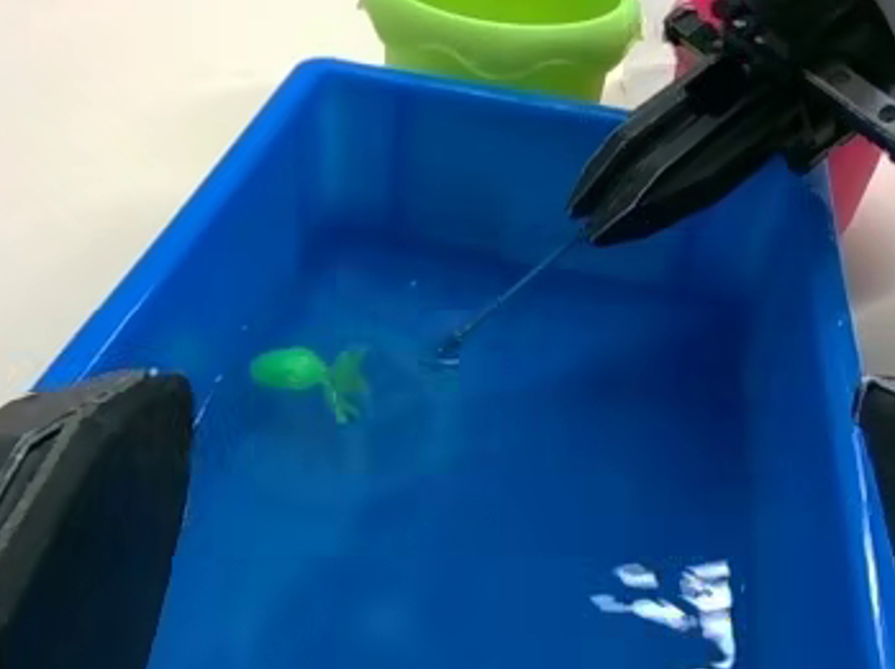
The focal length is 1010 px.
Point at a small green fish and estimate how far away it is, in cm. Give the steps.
Position in the image: (291, 365)
Edge pixels: (262, 385), (368, 385)
Apparent span = 368 - 262 = 106 px
Real span: about 3.3 cm
Depth = focal length * real span / apparent span = 1010 * 3.3 / 106 = 31.4 cm
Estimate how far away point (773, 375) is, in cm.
30.8
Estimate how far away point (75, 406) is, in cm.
7.9
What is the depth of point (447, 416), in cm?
31.7
